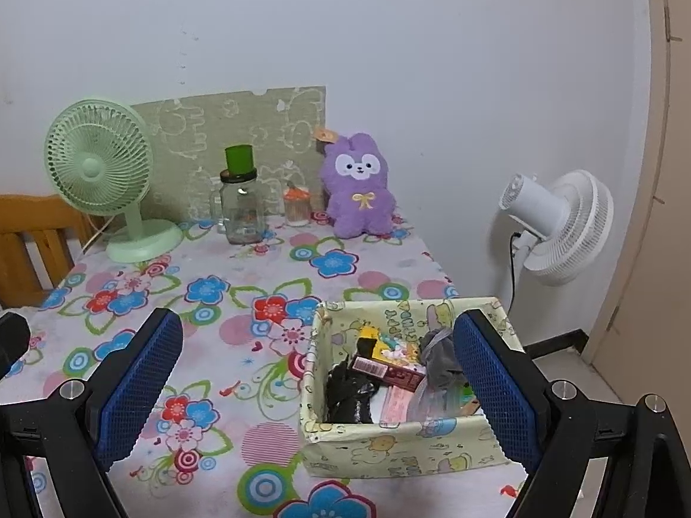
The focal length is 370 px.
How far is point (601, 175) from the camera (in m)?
0.891
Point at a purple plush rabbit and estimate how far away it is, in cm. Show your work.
Location: (354, 172)
Opposite edges: (328, 192), (387, 181)
Size in the image = sqrt((387 - 328)^2 + (192 - 181)^2) = 60 px
Physical size ≈ 12.1 cm
Depth = focal length * physical size / size in the image = 370 * 12.1 / 60 = 74.6 cm
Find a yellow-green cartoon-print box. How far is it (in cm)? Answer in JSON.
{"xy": [443, 444], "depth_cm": 23.4}
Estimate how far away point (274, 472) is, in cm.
27.8
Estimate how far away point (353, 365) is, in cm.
32.1
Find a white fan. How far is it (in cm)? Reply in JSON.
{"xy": [564, 220], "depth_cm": 69.1}
